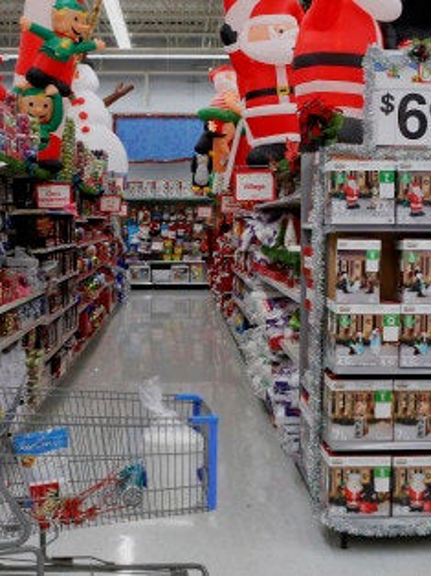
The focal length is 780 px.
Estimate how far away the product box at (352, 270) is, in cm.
371.3
